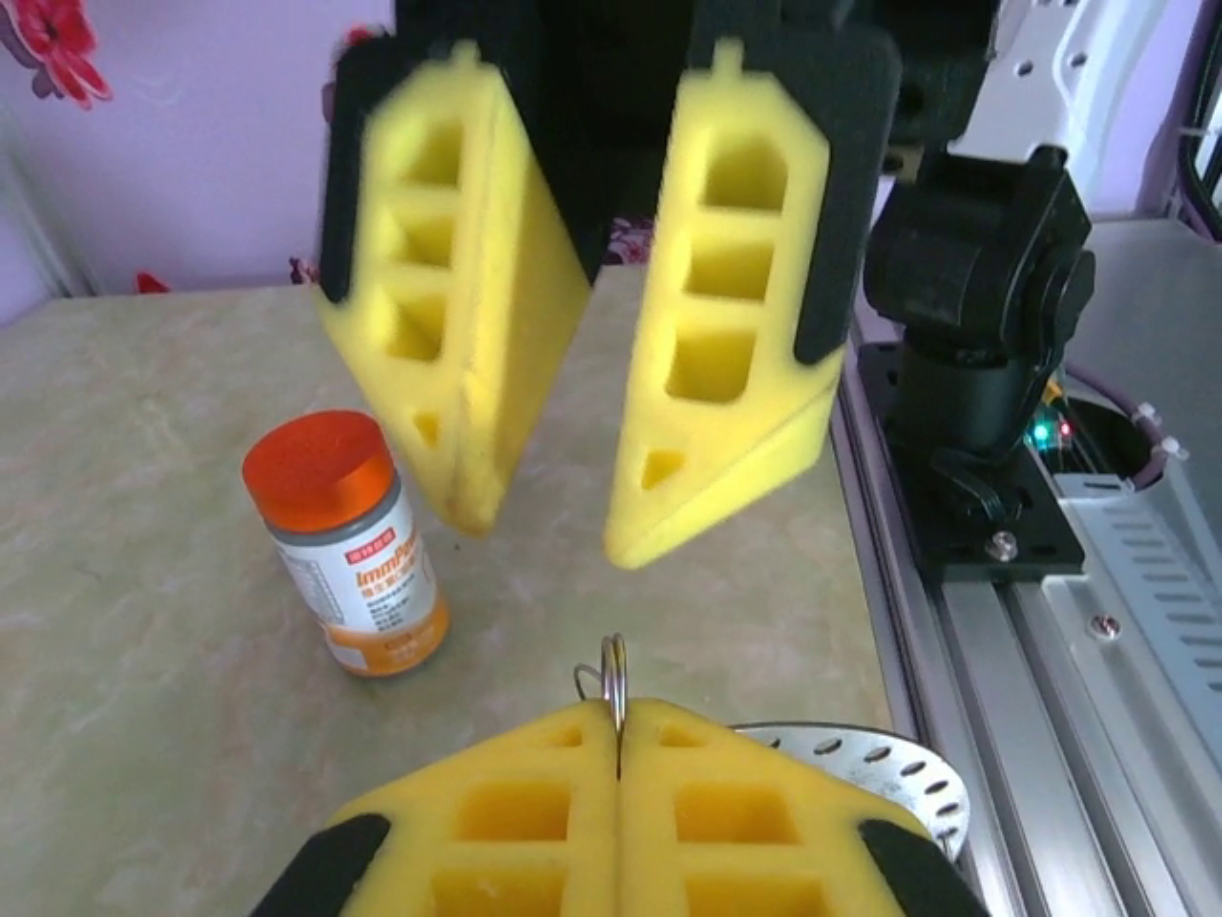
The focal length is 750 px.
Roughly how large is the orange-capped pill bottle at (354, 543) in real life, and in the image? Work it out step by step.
Real size ≈ 11.3 cm
Edge pixels: (294, 421), (415, 664)
Apparent size = √((415 − 294)² + (664 − 421)²) = 271 px
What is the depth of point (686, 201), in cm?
9.3
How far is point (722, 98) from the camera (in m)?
0.09
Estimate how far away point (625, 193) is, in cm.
15.0
